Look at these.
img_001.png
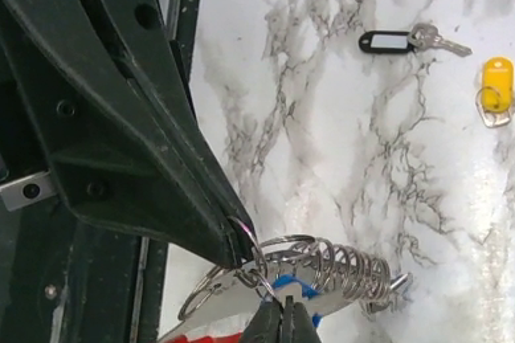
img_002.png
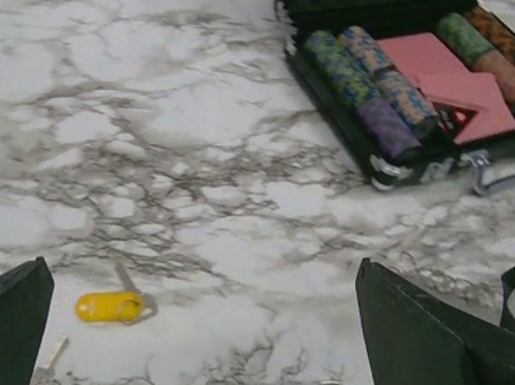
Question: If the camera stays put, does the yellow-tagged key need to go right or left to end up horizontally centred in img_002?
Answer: right

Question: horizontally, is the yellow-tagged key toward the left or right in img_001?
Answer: right

